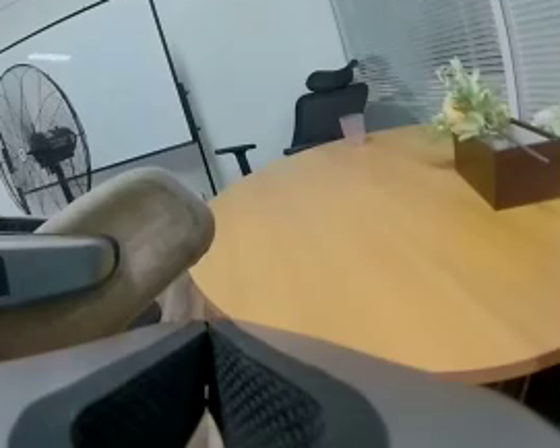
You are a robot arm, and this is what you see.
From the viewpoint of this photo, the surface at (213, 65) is 167.9 cm away.
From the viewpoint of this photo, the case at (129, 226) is 16.8 cm away.
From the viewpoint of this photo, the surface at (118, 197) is 16.7 cm away.
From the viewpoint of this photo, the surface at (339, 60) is 174.1 cm away.
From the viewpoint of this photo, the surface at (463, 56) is 93.2 cm away.
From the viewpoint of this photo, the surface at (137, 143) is 149.6 cm away.
